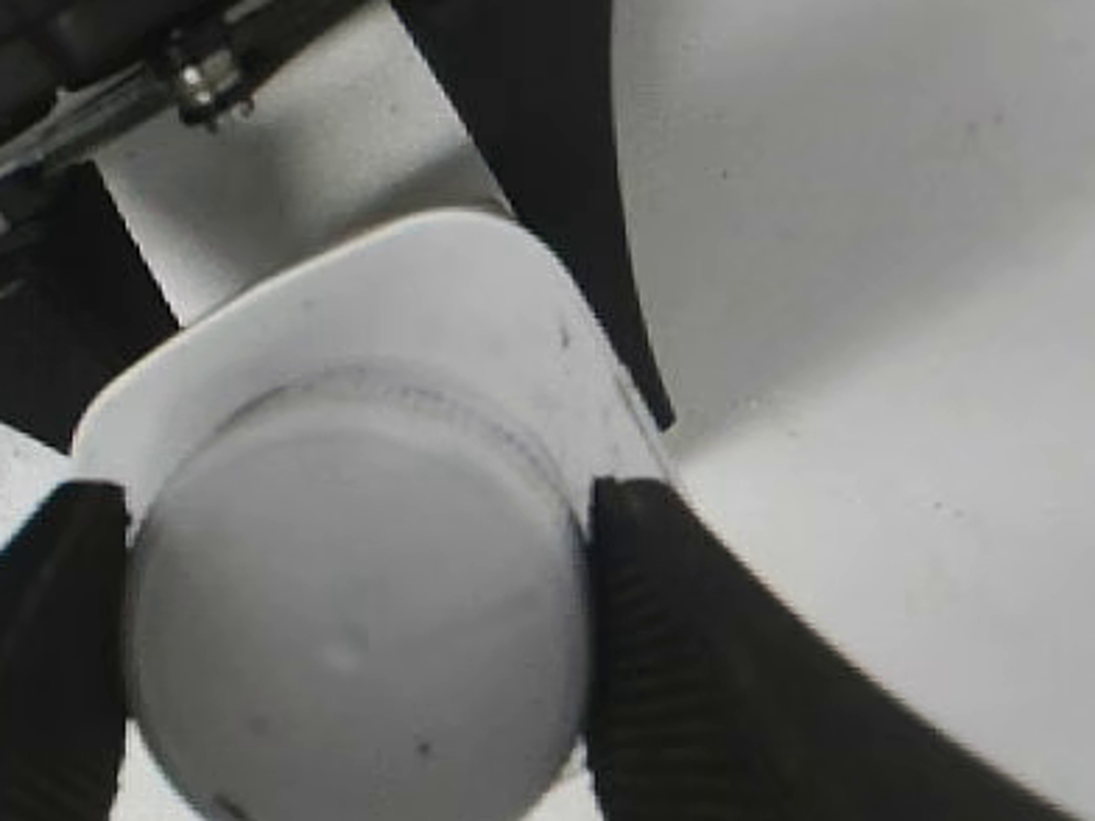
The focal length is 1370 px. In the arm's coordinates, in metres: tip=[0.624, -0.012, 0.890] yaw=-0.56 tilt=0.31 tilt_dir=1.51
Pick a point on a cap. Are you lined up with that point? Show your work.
Cap: at (353, 666)
Where the gripper would land: (362, 583)
Offset right in the image ≈ 0.001 m
Offset up in the image ≈ 0.000 m
Image right, in the arm's axes = (cos(yaw), sin(yaw)) = (cos(-0.56), sin(-0.56)) = (0.847, -0.531)
Image up, in the arm's axes = (-sin(yaw), cos(yaw)) = (0.531, 0.847)
Move = offset right × image right + offset up × image up = 0.001 × (0.847, -0.531) + 0.000 × (0.531, 0.847) = (0.001, -0.001) m
Target = tip + move = (0.624, -0.012) + (0.001, -0.001) = (0.625, -0.013) m
Length of the move = √(0.001² + (-0.001)²) = 0.001 m
Lined up (within 0.02 m)? 0.001 < 0.02, so yes
